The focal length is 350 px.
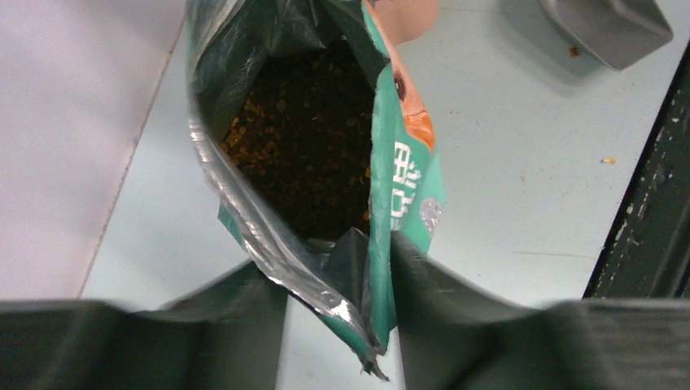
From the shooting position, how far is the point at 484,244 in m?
0.389

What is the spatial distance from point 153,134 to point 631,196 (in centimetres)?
69.5

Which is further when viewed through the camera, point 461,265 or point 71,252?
point 71,252

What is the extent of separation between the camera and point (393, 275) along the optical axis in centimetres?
9.5

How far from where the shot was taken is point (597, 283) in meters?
0.343

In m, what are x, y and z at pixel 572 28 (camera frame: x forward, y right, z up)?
(0.375, 0.244, 0.183)

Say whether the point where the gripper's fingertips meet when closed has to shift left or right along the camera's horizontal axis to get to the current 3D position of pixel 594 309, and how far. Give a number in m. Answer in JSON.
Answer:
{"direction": "right", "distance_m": 0.027}

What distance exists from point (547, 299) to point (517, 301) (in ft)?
0.092

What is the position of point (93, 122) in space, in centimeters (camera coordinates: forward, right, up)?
(58.1, -42.5, 12.4)

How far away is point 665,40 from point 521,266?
0.828 feet

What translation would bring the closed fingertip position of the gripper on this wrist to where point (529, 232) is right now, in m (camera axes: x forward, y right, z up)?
(0.224, 0.197, -0.022)

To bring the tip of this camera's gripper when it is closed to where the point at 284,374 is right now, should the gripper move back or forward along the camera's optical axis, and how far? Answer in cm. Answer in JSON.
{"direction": "back", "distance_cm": 7.8}

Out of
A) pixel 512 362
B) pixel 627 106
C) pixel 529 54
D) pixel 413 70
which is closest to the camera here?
pixel 512 362

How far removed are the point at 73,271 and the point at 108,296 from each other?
9.7 cm

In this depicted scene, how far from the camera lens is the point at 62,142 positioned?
0.552m

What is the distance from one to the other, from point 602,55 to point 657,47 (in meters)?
0.041

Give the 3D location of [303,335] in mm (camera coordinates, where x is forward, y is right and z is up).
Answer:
(101, -13, -40)

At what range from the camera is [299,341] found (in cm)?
9.1

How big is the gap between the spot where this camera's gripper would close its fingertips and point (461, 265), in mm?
285

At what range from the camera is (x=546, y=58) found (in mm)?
389

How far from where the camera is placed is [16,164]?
1.682 feet

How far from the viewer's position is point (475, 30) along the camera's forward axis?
1.389 ft

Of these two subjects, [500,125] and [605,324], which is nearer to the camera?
[605,324]

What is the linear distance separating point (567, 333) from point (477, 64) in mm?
443

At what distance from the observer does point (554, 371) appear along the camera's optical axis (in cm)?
3.0

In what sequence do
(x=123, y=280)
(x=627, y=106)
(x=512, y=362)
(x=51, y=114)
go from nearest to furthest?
(x=512, y=362) → (x=627, y=106) → (x=51, y=114) → (x=123, y=280)

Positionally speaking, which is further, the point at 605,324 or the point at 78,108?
the point at 78,108
